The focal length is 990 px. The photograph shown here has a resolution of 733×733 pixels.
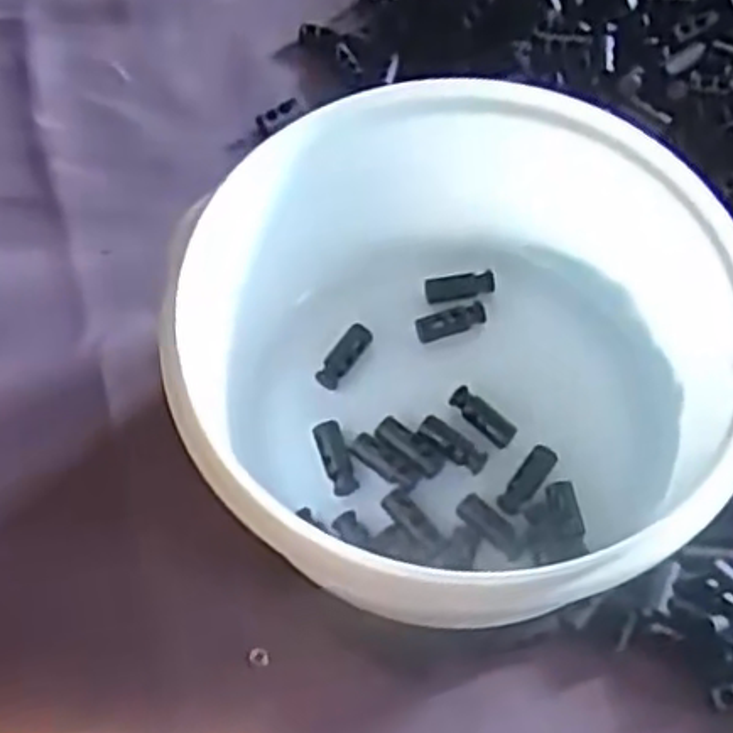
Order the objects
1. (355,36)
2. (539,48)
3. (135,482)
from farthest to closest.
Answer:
(355,36) → (539,48) → (135,482)

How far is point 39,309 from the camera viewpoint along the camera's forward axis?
1.149ft

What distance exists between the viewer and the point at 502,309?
35.4 centimetres

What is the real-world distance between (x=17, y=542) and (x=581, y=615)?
179 mm

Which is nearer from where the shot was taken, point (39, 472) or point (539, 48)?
point (39, 472)

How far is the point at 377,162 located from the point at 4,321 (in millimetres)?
141

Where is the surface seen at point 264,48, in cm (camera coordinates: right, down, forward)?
(-4.2, -13.1, 41.6)

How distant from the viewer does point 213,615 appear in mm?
302

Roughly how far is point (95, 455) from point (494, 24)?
0.221m

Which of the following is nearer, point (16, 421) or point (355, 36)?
point (16, 421)

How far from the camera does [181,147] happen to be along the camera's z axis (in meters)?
0.396

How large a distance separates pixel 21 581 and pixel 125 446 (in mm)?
53

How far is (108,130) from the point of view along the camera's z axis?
400mm

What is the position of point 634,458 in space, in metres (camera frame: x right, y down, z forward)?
(0.086, 0.029, 0.313)

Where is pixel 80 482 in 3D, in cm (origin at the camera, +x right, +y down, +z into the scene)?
(-9.3, 3.8, 32.4)

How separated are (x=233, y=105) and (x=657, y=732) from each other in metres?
0.279

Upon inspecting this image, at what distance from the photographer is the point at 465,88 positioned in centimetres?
30.6

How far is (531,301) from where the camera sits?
35.1 centimetres

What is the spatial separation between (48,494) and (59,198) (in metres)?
0.121

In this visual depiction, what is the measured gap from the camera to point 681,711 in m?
0.286

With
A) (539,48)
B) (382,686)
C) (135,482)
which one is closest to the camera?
(382,686)

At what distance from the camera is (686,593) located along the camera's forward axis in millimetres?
299

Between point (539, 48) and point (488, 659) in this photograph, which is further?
point (539, 48)
